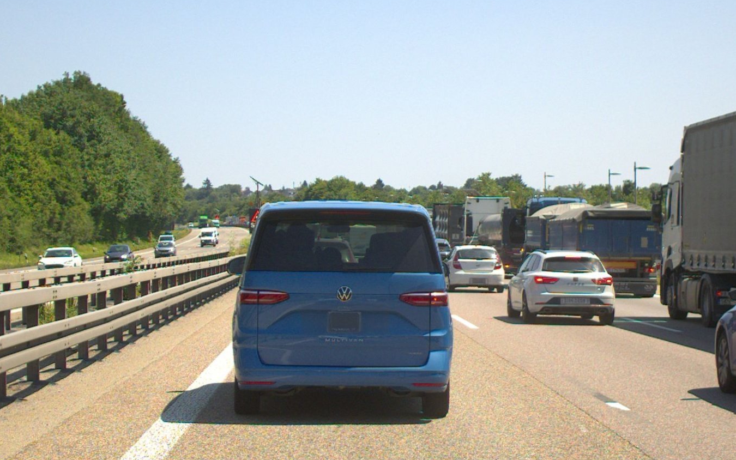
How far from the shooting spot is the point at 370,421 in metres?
15.8

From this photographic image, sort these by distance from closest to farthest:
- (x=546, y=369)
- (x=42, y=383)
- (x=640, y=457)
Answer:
(x=640, y=457) → (x=42, y=383) → (x=546, y=369)

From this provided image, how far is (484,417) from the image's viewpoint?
16.4m

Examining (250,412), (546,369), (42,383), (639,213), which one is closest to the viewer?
(250,412)

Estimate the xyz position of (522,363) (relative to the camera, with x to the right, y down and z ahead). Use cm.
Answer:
(196, 167, 2359)

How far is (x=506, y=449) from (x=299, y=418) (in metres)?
2.72

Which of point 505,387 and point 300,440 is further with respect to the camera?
point 505,387

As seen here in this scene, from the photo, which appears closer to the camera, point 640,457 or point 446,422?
point 640,457

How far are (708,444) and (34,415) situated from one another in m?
5.70

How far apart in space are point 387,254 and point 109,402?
344 cm

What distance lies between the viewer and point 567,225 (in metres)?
63.8

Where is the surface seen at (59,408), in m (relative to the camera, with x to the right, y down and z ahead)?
(-2.75, 1.58, 16.63)

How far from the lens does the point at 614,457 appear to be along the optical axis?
13.4 m

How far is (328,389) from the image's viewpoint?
1508 cm

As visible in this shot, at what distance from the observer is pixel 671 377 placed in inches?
846

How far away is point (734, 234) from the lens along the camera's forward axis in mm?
34903

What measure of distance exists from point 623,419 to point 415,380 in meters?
2.26

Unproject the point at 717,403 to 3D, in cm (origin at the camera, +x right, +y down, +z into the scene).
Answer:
(342, 168, 1825)

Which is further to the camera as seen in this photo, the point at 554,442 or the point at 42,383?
the point at 42,383

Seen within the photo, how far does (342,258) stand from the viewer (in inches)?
604

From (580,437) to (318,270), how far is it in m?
2.51

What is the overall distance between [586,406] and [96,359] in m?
7.54

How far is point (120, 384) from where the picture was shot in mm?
19652
